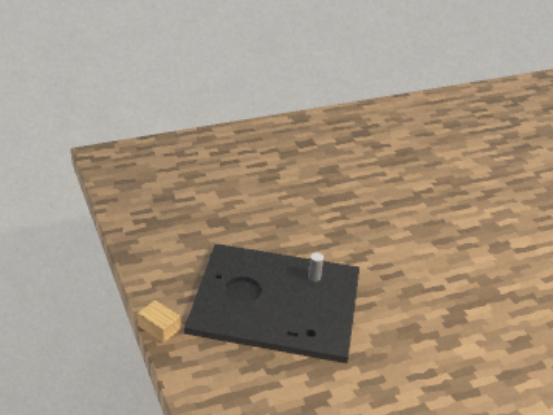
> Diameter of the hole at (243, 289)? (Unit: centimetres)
4.3 centimeters
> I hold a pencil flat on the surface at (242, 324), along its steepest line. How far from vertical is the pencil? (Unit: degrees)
90°
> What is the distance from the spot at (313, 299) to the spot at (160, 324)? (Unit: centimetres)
17.9 centimeters
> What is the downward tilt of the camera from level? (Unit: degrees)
37°
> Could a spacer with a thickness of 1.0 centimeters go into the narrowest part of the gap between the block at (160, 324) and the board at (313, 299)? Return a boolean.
false
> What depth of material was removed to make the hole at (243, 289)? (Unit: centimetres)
0.8 centimeters
